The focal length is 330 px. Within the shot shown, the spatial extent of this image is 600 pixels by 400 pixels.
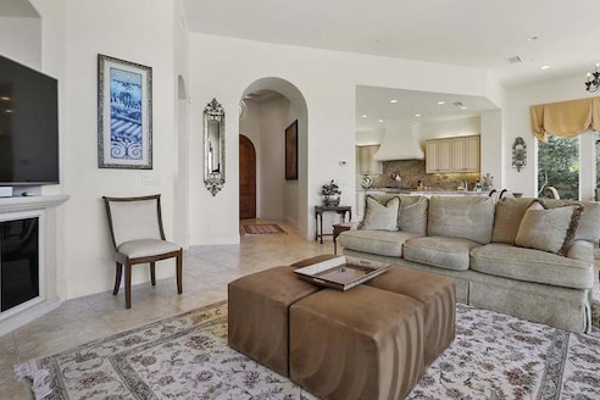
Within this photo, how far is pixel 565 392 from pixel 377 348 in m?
1.11

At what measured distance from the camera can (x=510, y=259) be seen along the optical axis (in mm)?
2609

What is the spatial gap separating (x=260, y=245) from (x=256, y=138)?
4.20 m

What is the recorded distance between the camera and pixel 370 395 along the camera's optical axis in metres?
1.45

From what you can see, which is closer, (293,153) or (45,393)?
(45,393)

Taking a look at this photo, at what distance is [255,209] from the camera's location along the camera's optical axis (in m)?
8.89

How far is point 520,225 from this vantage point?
9.79 ft

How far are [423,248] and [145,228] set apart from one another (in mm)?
2647

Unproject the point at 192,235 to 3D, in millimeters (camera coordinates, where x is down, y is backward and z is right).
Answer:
(559, -5295, -1712)

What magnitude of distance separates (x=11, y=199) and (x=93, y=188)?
29.9 inches

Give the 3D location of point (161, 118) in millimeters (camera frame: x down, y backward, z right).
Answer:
(-877, -3511, -1483)

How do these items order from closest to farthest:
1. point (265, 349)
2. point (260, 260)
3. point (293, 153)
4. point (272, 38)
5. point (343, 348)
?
point (343, 348) → point (265, 349) → point (260, 260) → point (272, 38) → point (293, 153)

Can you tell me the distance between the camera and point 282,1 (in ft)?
13.9

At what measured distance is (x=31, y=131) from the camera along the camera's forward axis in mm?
2525

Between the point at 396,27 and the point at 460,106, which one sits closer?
the point at 396,27

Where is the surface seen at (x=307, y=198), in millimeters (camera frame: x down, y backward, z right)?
(-46, -5927, 144)

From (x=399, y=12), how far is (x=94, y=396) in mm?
5147

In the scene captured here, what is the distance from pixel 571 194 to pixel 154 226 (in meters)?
8.57

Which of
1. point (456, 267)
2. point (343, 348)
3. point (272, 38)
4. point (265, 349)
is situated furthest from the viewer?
point (272, 38)

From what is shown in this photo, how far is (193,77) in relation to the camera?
16.7ft

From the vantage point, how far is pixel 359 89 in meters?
6.31

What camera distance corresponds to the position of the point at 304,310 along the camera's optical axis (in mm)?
1693

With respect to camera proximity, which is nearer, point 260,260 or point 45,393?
point 45,393
